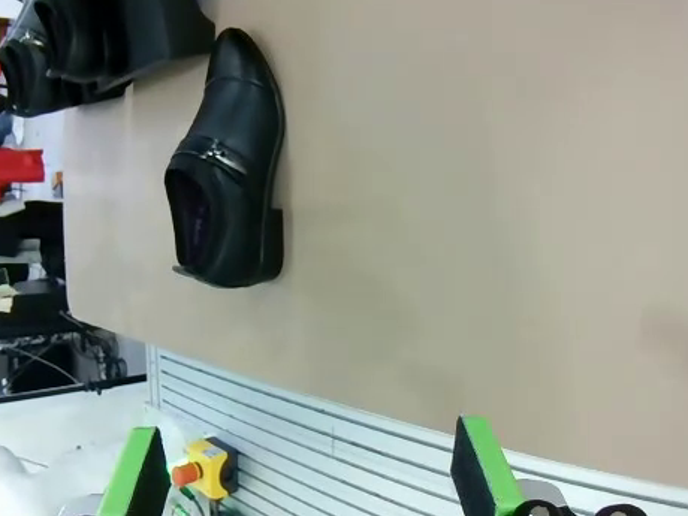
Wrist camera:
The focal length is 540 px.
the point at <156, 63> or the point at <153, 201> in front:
point at <156, 63>
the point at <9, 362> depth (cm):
296.5
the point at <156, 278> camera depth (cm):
71.5
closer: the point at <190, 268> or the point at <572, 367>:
point at <572, 367>
